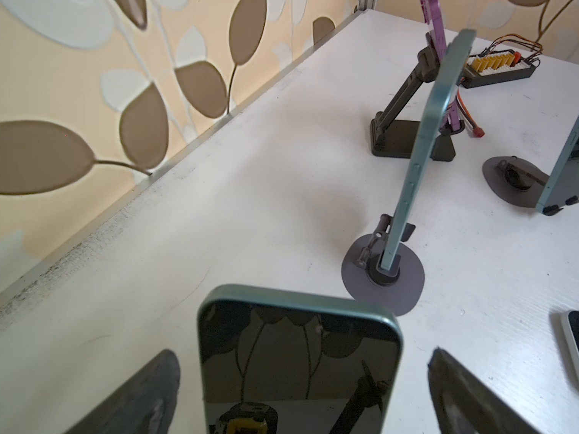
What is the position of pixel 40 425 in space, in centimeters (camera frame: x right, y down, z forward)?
(-19.7, 15.5, 21.6)

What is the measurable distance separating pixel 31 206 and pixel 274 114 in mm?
313

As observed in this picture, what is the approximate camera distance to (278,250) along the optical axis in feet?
0.939

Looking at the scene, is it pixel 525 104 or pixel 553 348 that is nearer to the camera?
pixel 553 348

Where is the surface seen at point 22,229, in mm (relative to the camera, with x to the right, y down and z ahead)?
(-279, 13, 287)

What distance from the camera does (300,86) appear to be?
0.456 metres

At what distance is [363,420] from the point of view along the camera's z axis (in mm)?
93

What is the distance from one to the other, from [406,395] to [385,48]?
1.878 feet

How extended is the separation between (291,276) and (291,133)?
0.213m

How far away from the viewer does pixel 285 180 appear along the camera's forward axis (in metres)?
0.342

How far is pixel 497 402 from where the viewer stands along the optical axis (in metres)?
0.064

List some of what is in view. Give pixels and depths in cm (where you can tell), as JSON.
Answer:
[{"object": "teal-edged phone", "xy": [299, 367], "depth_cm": 8.8}, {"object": "folding stand", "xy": [411, 136]}]

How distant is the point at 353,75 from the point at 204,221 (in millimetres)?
371

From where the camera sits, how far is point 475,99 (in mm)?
418

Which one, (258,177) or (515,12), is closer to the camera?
(258,177)

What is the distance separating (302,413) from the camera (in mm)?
95

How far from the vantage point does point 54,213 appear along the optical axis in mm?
304
